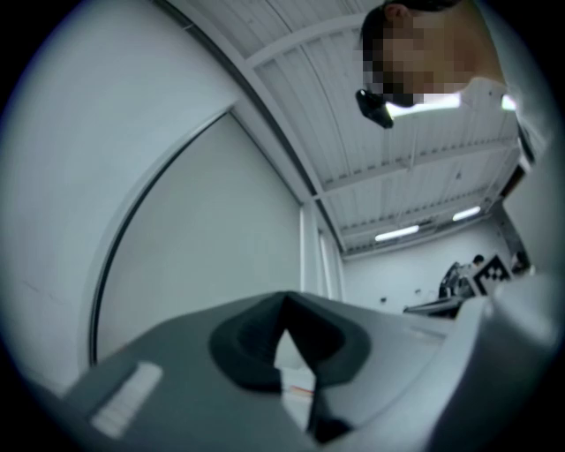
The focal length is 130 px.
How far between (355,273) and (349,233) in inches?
63.93

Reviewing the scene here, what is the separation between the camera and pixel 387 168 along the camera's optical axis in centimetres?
156.2

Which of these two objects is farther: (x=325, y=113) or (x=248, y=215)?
(x=325, y=113)

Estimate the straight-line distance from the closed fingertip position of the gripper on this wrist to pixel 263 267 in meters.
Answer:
0.804

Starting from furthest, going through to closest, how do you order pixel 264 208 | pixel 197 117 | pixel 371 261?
pixel 371 261 > pixel 264 208 > pixel 197 117

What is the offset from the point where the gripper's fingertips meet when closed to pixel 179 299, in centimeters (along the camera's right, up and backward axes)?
(-38.5, -21.6, -26.3)

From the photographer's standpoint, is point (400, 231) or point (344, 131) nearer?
point (344, 131)

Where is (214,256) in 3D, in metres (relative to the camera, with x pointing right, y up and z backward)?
(-0.320, -0.142, -0.565)

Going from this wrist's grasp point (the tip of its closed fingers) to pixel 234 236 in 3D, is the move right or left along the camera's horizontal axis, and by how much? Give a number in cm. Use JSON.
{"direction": "left", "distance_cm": 28.0}

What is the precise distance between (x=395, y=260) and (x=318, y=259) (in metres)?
3.616

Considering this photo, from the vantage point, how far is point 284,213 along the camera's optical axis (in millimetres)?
1398

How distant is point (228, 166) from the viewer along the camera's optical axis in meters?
0.787

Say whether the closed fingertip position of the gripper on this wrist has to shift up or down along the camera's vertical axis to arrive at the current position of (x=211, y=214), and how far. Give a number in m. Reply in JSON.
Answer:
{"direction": "up", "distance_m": 0.111}

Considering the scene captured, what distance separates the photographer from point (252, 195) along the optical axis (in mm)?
966

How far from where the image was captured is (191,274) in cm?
44.4

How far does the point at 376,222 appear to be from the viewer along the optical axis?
283.4 centimetres

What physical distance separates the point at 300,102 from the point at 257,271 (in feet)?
5.397

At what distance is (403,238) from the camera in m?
3.184

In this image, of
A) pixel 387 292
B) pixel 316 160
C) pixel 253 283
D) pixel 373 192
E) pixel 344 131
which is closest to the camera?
pixel 253 283

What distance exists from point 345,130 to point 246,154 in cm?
122.1

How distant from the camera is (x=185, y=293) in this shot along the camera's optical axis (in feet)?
1.319

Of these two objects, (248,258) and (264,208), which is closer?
(248,258)

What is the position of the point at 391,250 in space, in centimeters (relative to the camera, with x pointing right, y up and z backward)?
(344.5, -78.4, -353.6)

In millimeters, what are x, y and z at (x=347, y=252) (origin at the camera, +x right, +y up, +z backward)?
(2066, -882, -4027)

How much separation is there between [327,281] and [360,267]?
2.432 m

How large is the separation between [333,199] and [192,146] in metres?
2.245

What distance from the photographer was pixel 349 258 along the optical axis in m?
3.902
